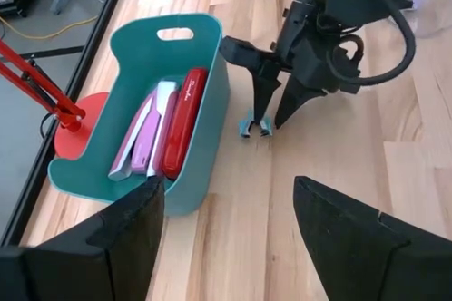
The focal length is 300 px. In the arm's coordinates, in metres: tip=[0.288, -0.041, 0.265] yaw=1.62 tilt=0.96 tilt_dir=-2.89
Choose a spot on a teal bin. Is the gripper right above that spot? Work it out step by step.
Teal bin: pixel (154, 59)
Spot straight below the gripper: (281, 286)
Error right in the picture ≈ -0.154 m
Error up in the picture ≈ 0.334 m
Picture right, in the arm's axes = (cos(yaw), sin(yaw)) = (cos(1.62), sin(1.62)) = (-0.049, 0.999)
Picture up, in the arm's axes = (-sin(yaw), cos(yaw)) = (-0.999, -0.049)
Move = error right × picture right + error up × picture up = -0.154 × (-0.049, 0.999) + 0.334 × (-0.999, -0.049) = (-0.326, -0.170) m
New position = tip + move = (0.288, -0.041) + (-0.326, -0.170) = (-0.038, -0.211) m
Length of the move = √((-0.326)² + (-0.170)²) = 0.368 m
Lined up (within 0.02 m)? 0.368 ≥ 0.02, so no
